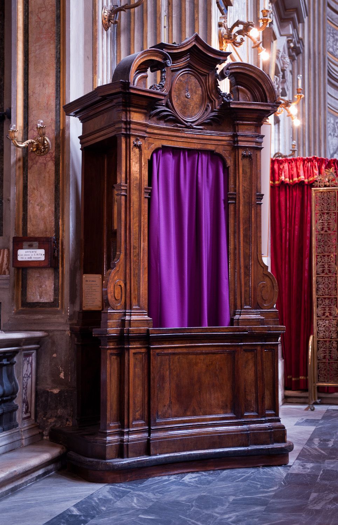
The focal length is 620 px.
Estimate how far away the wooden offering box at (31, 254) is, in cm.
500.0
